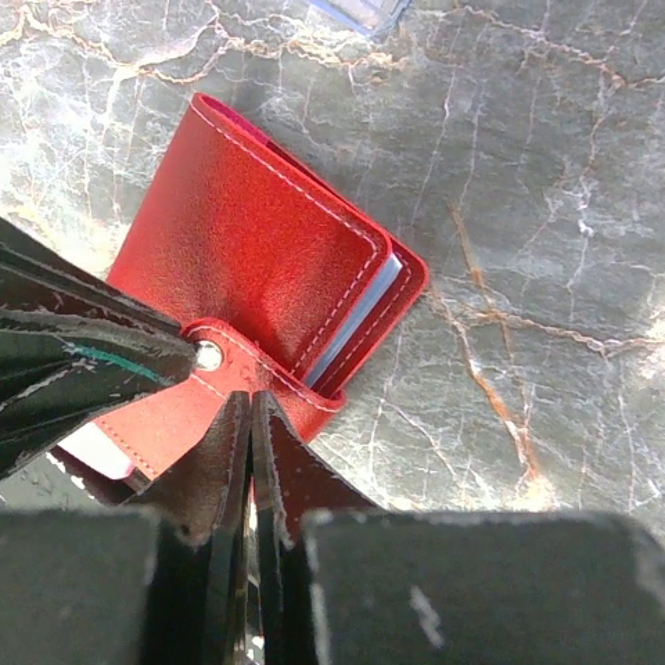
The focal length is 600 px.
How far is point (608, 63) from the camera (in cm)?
12.5
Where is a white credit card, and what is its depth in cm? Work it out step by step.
Location: (388, 270)
Edges: (310, 385), (397, 260)
Apparent span = sqrt((397 - 310)^2 + (385 - 260)^2) = 152 px
Physical span ≈ 3.9 cm
Distance from the camera = focal length * physical span / apparent span = 600 * 3.9 / 152 = 15.4 cm
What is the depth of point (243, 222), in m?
0.152
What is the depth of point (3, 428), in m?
0.128
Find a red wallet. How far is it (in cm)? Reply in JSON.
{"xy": [254, 255], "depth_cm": 15.2}
